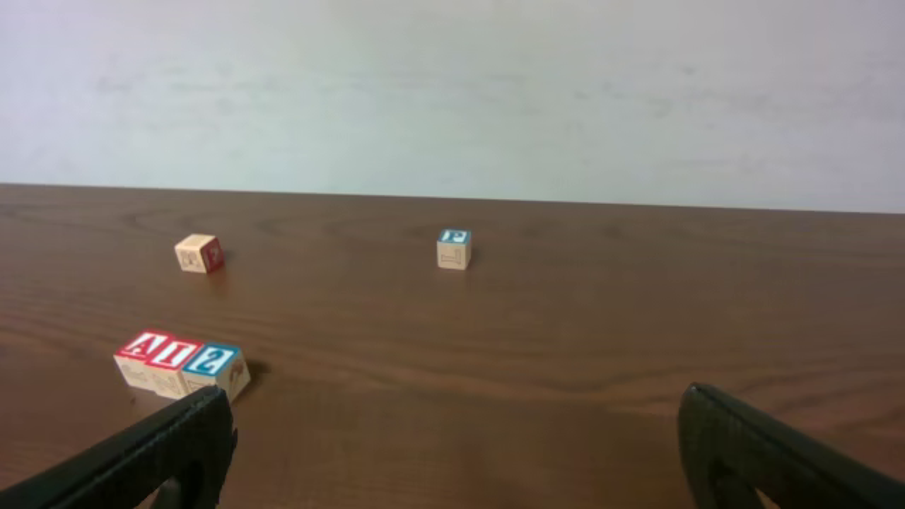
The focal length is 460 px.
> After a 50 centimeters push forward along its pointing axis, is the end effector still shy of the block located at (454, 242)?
no
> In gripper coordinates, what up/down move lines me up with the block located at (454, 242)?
11.0 centimeters down
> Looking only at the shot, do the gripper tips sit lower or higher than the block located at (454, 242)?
lower
